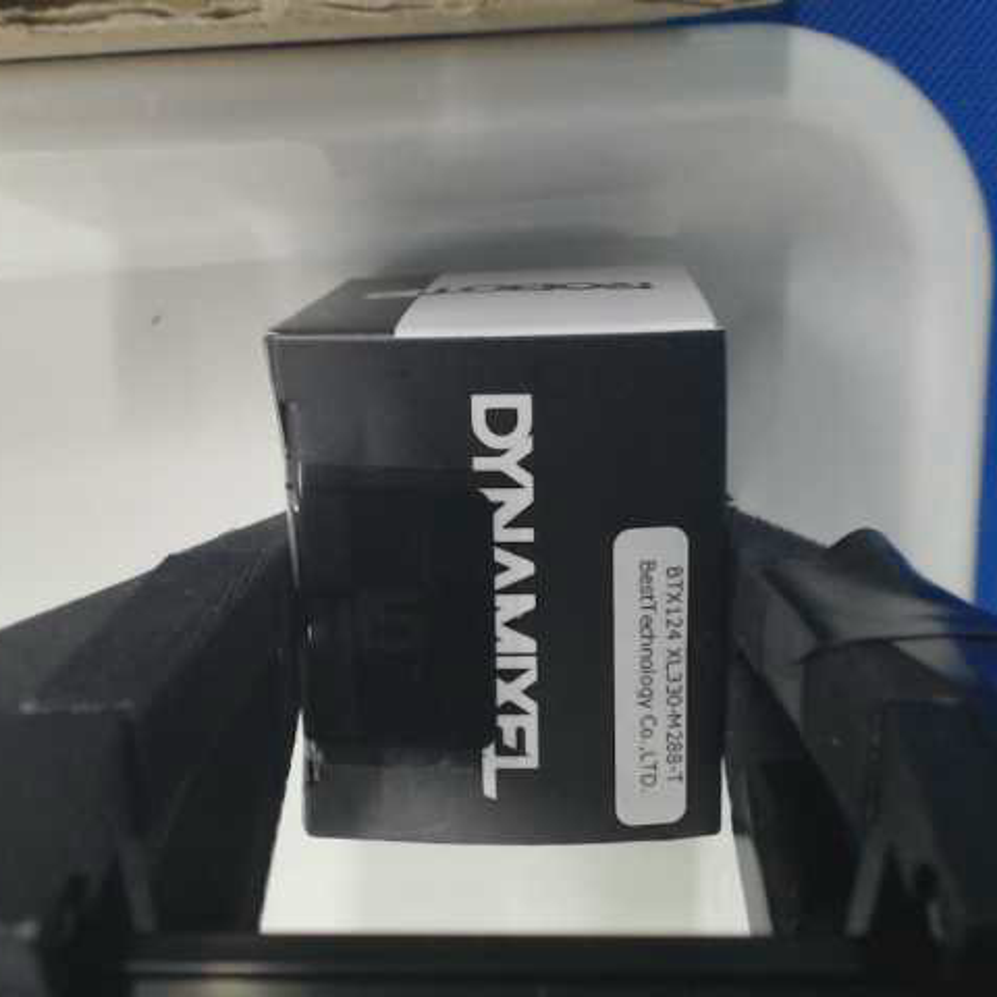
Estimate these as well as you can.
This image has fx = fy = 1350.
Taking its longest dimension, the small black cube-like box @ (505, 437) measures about 0.068 m.
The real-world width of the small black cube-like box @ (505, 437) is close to 0.043 m.
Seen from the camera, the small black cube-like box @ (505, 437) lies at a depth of 0.132 m.
